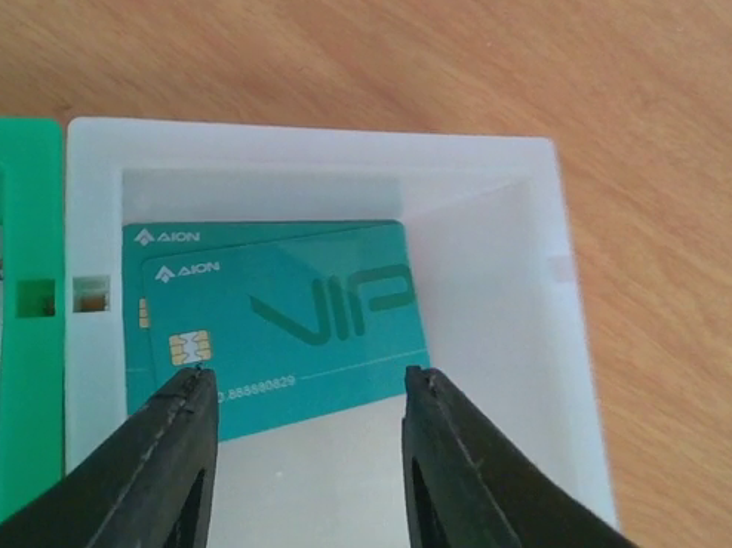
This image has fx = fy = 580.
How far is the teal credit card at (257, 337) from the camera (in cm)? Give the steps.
Real size ≈ 8.5 cm
Endpoints: (150, 355), (417, 311)
Size in the image = √((417 − 150)² + (355 − 311)²) = 271 px
Depth = focal length × real size ÷ size in the image = 580 × 8.5 ÷ 271 = 18.2 cm
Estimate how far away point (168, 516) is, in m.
0.076
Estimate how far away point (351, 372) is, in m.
0.180
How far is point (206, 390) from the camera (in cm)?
9.2
